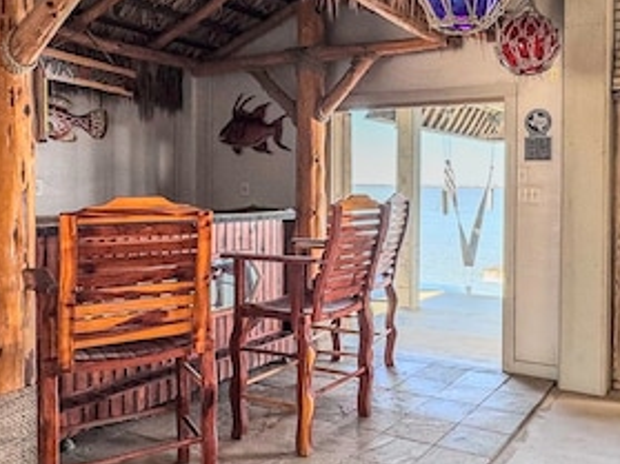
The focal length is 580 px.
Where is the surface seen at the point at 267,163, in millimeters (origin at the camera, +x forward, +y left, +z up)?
(5579, 319, 647)

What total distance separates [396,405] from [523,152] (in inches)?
77.4

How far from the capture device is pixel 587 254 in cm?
349

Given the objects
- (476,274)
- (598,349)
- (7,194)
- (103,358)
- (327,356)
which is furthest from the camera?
(476,274)

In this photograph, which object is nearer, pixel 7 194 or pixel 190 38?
pixel 7 194

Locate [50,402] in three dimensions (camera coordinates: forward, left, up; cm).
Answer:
(227, 86, -59)

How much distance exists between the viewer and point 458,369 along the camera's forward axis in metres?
4.17

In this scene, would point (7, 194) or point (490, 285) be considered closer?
point (7, 194)

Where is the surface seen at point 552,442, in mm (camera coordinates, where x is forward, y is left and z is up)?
(2823, -1267, -1093)

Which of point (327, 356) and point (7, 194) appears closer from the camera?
point (7, 194)

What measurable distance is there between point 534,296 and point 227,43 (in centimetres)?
366

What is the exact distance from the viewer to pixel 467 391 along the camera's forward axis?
12.0 feet

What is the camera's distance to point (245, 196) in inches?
226

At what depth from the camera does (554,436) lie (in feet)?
9.52

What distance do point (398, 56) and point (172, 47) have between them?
2185 millimetres

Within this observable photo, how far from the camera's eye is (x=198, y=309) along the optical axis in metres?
2.44

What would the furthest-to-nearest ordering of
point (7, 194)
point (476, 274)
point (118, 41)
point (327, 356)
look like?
point (476, 274) → point (118, 41) → point (327, 356) → point (7, 194)

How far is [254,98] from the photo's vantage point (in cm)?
565

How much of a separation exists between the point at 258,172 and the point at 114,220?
136 inches

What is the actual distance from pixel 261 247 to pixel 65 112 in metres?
2.26

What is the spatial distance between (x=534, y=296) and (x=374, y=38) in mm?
2425

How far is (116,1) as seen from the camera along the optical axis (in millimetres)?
4560

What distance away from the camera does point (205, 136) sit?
603cm
